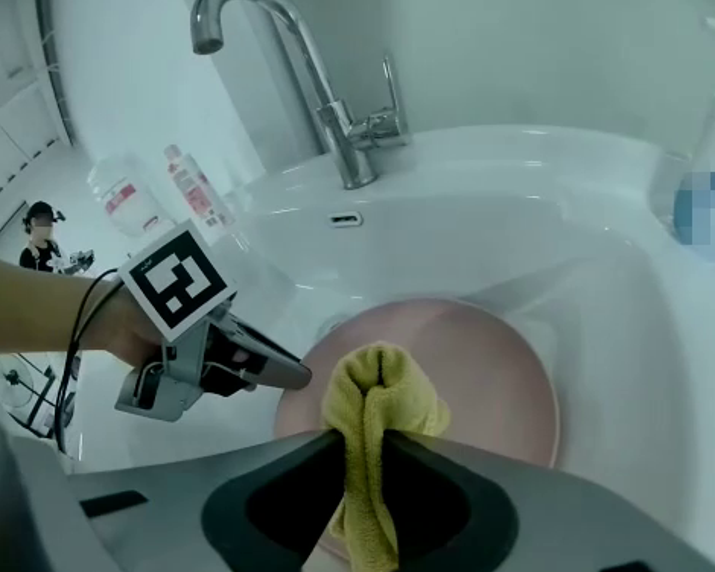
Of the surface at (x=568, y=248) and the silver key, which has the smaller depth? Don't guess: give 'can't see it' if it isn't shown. can't see it
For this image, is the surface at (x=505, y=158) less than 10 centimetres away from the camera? No.
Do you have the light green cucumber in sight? No.
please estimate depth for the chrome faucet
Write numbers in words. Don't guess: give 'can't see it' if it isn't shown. Twenty-eight centimetres.
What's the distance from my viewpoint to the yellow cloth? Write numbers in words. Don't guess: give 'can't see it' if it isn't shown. Ten centimetres.
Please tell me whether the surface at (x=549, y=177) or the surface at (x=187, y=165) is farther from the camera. The surface at (x=187, y=165).
